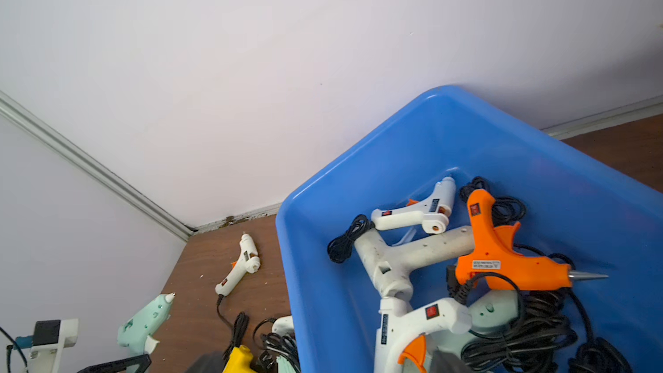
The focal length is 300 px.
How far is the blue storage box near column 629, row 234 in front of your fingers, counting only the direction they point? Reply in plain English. To be level with the blue storage box near column 629, row 234, the gripper must still advance 0.13 m.
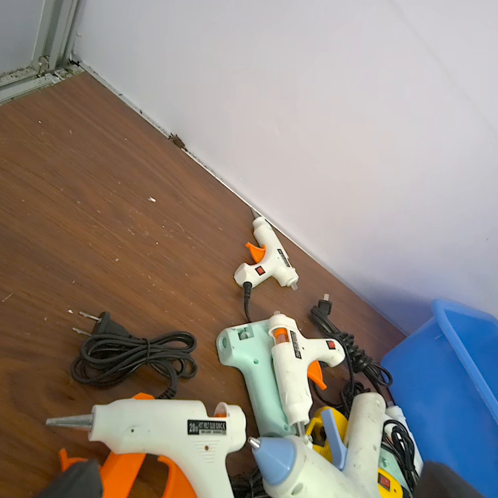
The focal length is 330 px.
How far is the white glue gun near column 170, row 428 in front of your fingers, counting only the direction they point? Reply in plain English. To be level with the white glue gun near column 170, row 428, the gripper must still advance 0.08 m.
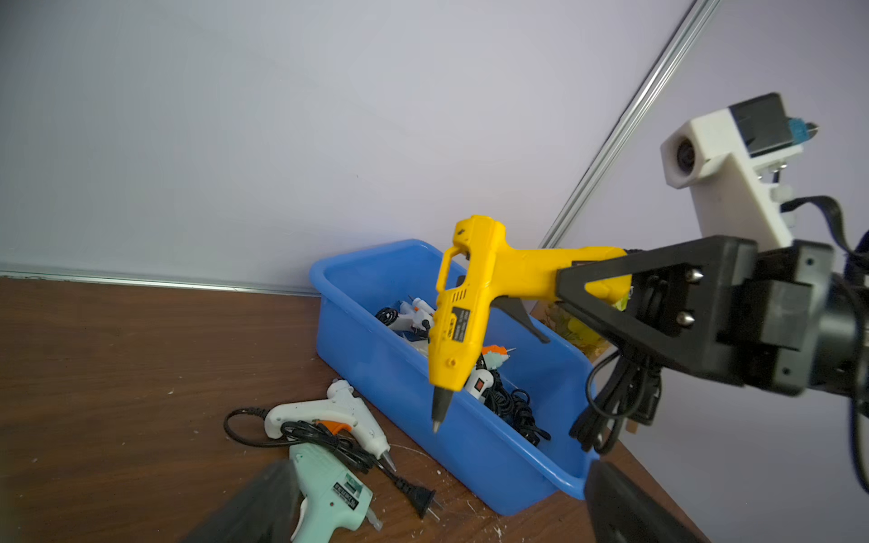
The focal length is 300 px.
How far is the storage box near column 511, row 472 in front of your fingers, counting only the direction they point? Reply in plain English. To be level with the storage box near column 511, row 472, the gripper must still advance 0.15 m.
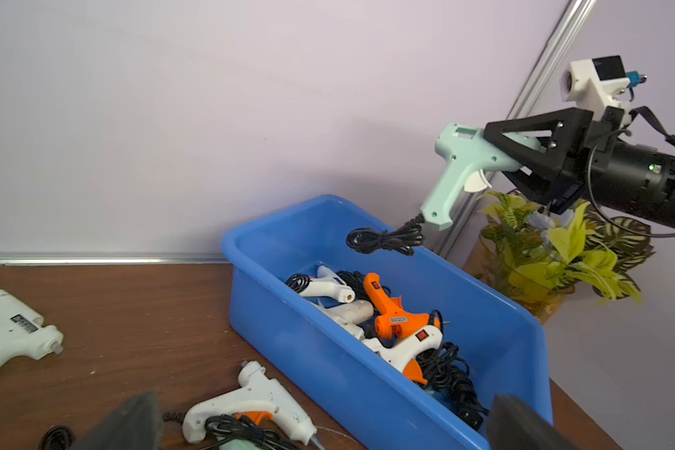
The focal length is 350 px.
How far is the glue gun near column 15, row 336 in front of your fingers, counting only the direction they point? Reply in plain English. To be level with the glue gun near column 15, row 336, the gripper must still advance 0.19 m.
